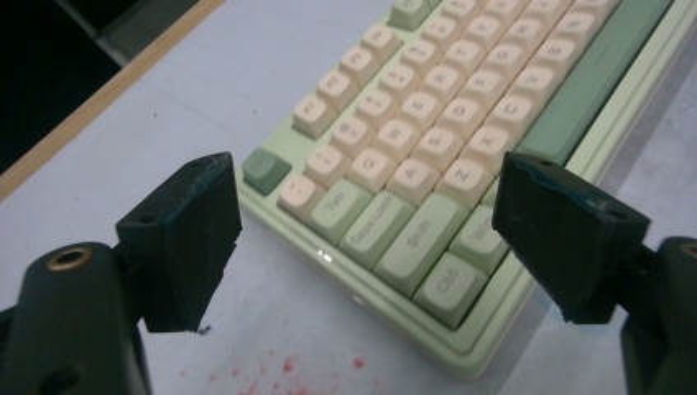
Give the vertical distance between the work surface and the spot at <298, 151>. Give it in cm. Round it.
3
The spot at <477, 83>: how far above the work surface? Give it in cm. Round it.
3
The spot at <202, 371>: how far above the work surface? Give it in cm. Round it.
0
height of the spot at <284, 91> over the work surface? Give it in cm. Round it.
0
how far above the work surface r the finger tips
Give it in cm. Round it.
7
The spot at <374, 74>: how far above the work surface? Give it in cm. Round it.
3
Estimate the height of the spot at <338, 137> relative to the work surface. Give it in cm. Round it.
4
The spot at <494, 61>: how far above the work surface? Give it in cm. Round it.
3
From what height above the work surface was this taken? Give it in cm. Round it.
15
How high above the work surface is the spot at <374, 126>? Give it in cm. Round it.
3
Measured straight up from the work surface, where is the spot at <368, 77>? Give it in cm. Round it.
3
